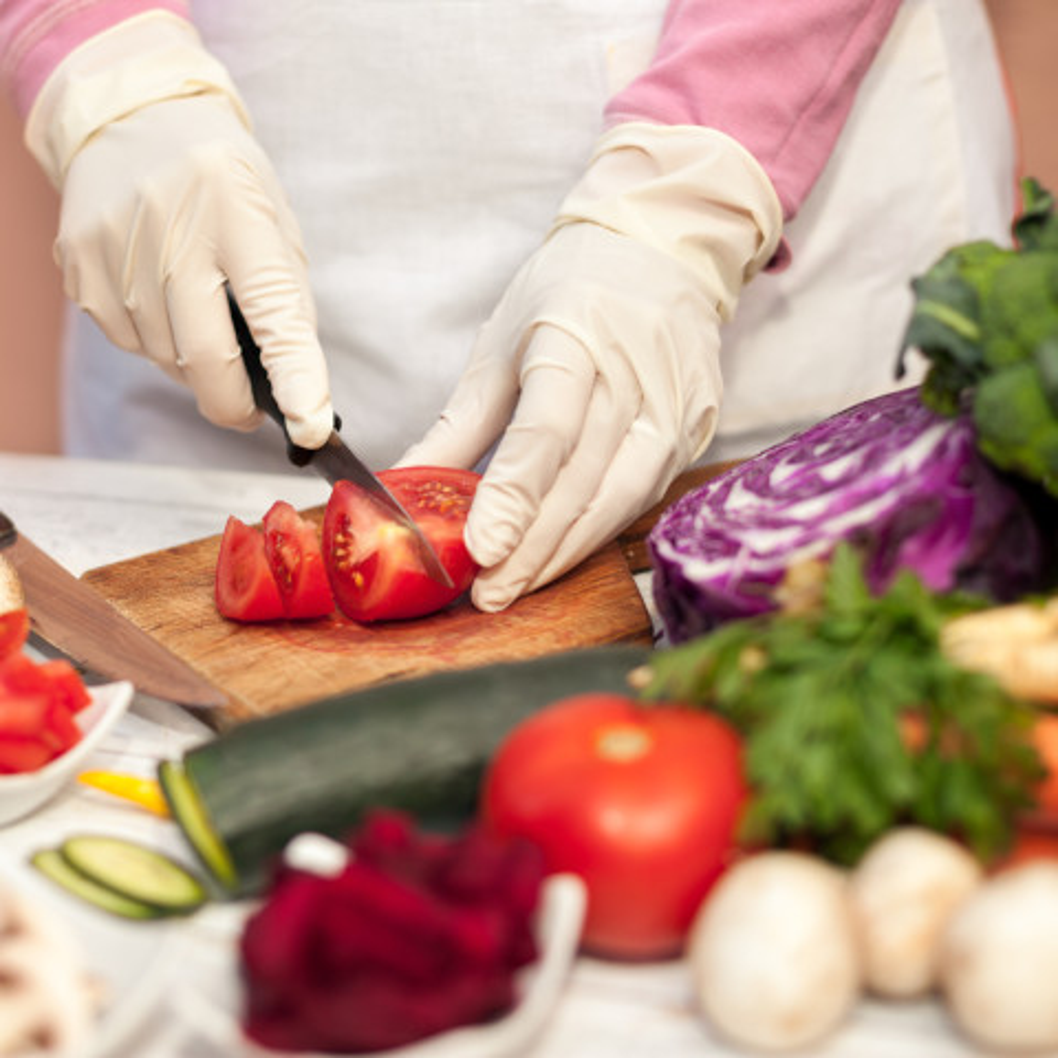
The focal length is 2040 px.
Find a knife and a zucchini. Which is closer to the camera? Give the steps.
Knife: pixel (331, 450), depth ≈ 88.6 cm
Zucchini: pixel (366, 757), depth ≈ 59.0 cm
Depths: 59.0 < 88.6
Closer: zucchini
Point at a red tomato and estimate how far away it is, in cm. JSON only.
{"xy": [624, 812], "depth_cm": 53.2}
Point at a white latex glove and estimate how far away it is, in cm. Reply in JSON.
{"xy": [605, 353], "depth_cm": 86.5}
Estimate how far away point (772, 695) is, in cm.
54.4
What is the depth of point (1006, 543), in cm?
65.2
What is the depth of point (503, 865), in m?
0.514
